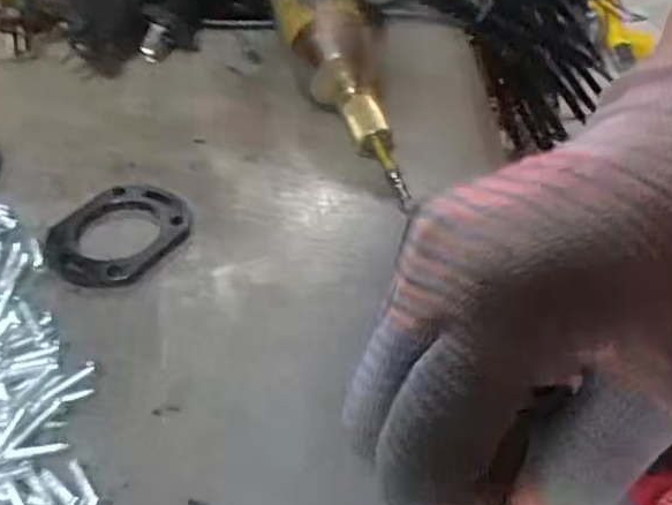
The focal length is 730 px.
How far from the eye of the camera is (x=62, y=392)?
255 mm

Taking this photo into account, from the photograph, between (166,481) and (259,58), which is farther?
(259,58)

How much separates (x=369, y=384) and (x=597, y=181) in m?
0.068

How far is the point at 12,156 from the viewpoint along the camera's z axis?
357mm

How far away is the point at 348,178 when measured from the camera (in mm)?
338

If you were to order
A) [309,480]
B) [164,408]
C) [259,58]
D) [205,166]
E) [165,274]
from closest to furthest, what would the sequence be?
[309,480]
[164,408]
[165,274]
[205,166]
[259,58]

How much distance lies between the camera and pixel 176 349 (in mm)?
272

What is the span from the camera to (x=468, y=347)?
144 millimetres

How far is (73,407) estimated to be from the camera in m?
0.252

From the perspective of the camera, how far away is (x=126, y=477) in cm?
23.3

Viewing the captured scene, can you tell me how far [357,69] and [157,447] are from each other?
19.6 centimetres

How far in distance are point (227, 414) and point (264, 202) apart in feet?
0.363

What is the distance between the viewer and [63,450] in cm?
24.0

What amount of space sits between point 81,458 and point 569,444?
0.156 meters

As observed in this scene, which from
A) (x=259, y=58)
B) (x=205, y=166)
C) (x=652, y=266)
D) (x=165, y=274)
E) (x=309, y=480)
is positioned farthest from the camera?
(x=259, y=58)

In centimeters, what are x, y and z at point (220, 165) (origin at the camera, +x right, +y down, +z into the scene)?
(-5.4, -4.1, 34.9)

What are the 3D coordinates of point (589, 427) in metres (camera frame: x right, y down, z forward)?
(0.056, 0.039, 0.161)

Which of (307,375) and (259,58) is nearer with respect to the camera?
(307,375)

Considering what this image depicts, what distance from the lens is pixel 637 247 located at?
148mm

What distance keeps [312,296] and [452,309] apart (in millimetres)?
146

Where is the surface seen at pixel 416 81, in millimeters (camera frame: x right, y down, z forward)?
(41, -87, 372)

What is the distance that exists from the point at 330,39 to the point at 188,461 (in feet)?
0.666

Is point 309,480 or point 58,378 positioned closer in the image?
point 309,480
